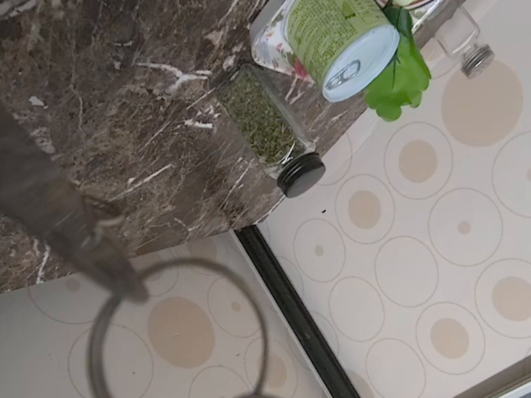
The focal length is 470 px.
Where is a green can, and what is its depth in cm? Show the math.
Pixel: (339, 33)
Edges: (298, 58), (379, 7)
Span in pixels = √((379 - 298)² + (58 - 7)²) = 96 px
Actual span ≈ 7.1 cm
Distance = focal length · actual span / span in pixels = 470 · 7.1 / 96 = 34.8 cm
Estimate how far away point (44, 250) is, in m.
0.449
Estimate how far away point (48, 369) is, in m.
0.530
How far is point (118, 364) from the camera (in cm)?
58.6
